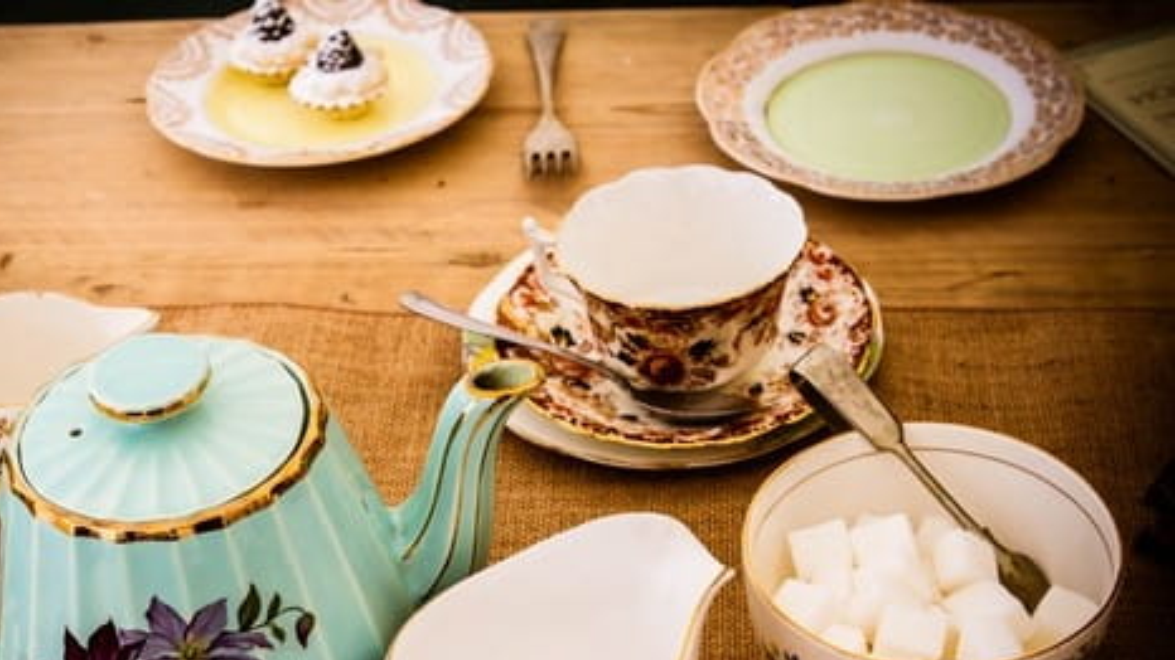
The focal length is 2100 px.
### Measure the teapot lid seen at (165, 437) for me, longest side.
Options: 4.9 cm | 2.5 cm | 9.4 cm | 1.3 cm
9.4 cm

### Determine whether the teapot lid seen at (165, 437) or the teacup saucer seen at (659, 442) is closer to the camera.
Options: the teacup saucer | the teapot lid
the teapot lid

### If I drew a straight line from the teacup saucer seen at (659, 442) to the silver teaspoon in cup seen at (641, 396), how long would it be?
Options: 12.1 cm | 3.4 cm | 6.4 cm
3.4 cm

### What's the overall length of the teacup saucer seen at (659, 442)?
Options: 15.6 cm | 29.2 cm | 8.3 cm | 54.9 cm
15.6 cm

